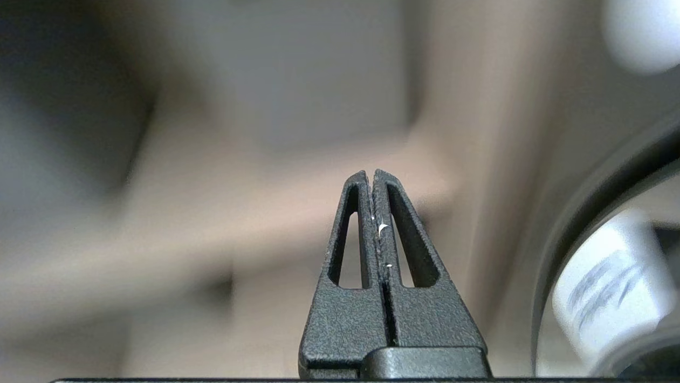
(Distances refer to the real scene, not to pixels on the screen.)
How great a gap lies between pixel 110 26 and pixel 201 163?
0.291 metres

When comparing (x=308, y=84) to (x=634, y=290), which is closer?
(x=634, y=290)

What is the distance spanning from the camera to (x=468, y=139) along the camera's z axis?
1.106 feet

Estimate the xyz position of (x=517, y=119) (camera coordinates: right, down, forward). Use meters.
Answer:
(0.143, -0.058, 0.278)

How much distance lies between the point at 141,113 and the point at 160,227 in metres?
0.272

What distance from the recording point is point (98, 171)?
0.495 metres

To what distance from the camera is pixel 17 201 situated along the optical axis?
459mm

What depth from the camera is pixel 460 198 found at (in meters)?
0.411

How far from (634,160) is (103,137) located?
61.5 centimetres

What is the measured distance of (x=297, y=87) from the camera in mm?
405

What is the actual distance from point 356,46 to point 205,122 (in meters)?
0.378

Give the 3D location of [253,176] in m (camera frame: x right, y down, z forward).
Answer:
(-0.130, -0.022, 0.523)

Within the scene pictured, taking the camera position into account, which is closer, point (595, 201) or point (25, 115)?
point (595, 201)

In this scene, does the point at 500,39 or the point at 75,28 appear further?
the point at 75,28

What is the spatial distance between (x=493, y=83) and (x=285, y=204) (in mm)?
301

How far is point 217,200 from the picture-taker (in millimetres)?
502

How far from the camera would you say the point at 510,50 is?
235mm

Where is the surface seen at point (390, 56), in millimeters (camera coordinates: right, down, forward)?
(57, -153, 395)

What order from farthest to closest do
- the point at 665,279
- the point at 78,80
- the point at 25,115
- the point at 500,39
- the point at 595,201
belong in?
the point at 78,80
the point at 25,115
the point at 500,39
the point at 595,201
the point at 665,279

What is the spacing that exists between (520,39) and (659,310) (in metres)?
0.175

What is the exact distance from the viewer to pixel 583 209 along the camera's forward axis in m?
0.196

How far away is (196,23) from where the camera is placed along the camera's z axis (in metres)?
0.337

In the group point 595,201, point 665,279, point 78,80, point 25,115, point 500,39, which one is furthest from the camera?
point 78,80
